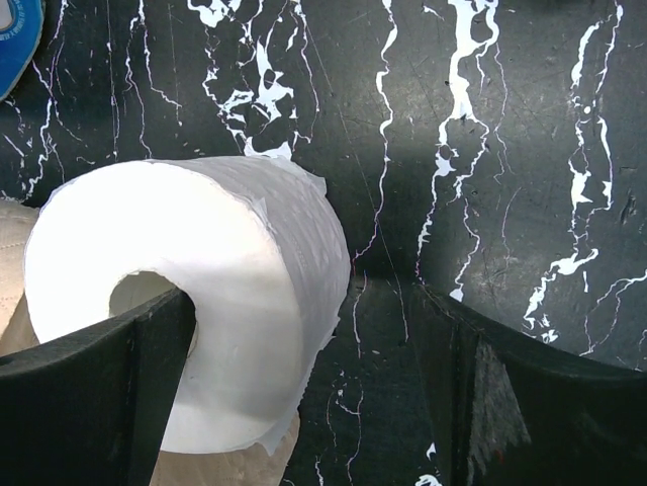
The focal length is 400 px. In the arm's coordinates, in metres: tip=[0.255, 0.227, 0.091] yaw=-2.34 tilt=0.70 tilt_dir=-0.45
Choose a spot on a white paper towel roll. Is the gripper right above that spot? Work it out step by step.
White paper towel roll: at (244, 232)
Where the gripper would land: (302, 291)
Error right in the picture ≈ -0.012 m
Error up in the picture ≈ 0.026 m
Picture right, in the arm's axes = (cos(yaw), sin(yaw)) = (cos(-2.34), sin(-2.34)) = (-0.696, -0.718)
Picture up, in the arm's axes = (-sin(yaw), cos(yaw)) = (0.718, -0.696)
Move = error right · picture right + error up · picture up = -0.012 · (-0.696, -0.718) + 0.026 · (0.718, -0.696) = (0.027, -0.009) m
Target = tip + move = (0.255, 0.227) + (0.027, -0.009) = (0.282, 0.218) m
Length of the move = √(0.027² + (-0.009)²) = 0.028 m
Lined up (within 0.02 m)? 0.028 ≥ 0.02, so no
